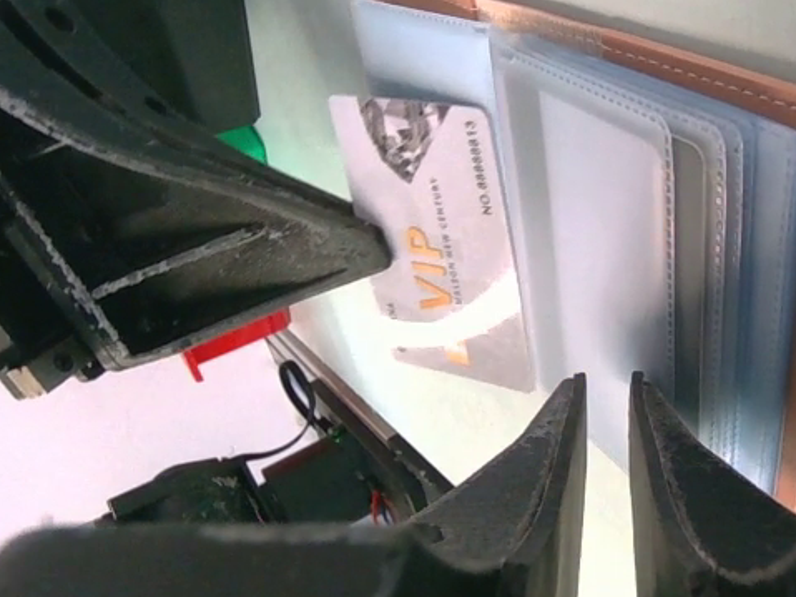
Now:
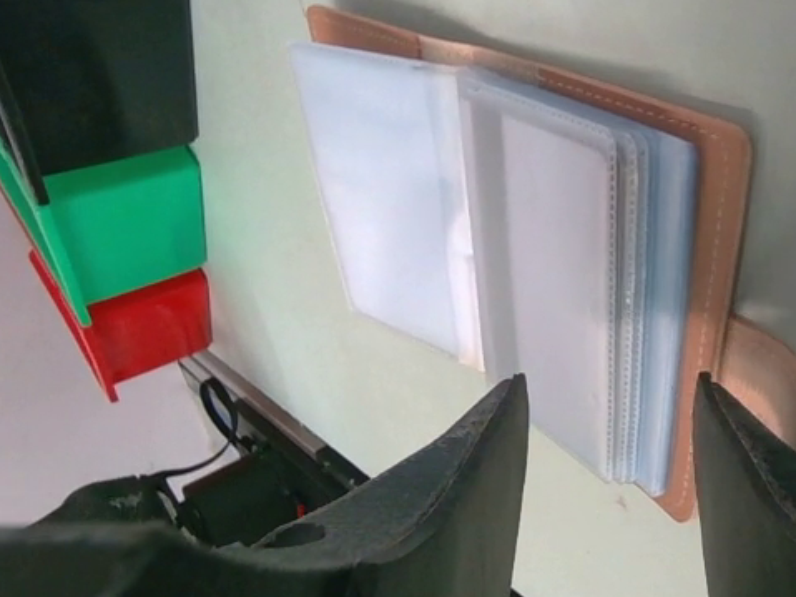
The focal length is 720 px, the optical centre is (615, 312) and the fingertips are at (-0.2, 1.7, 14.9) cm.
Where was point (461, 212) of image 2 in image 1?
[508, 197]
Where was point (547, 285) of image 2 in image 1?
[597, 292]
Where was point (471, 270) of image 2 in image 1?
[516, 263]
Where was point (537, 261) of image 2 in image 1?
[584, 264]
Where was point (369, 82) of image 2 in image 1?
[430, 43]
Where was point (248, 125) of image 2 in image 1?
[306, 103]
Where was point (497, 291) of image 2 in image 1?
[542, 294]
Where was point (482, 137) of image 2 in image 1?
[517, 114]
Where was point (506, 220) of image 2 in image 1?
[549, 210]
